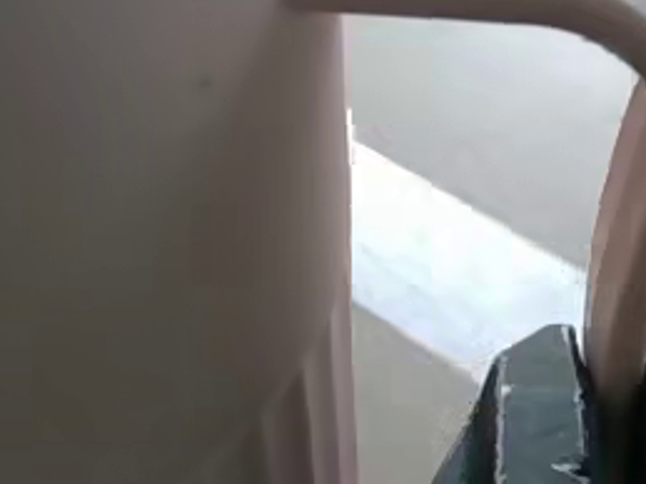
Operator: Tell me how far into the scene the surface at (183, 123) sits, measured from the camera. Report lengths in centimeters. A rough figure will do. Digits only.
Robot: 7
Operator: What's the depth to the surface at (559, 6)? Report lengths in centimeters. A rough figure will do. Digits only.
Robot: 7
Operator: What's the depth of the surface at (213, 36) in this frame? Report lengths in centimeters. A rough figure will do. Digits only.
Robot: 7
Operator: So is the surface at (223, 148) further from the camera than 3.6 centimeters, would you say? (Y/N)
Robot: Y
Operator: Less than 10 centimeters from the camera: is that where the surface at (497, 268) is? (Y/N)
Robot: N
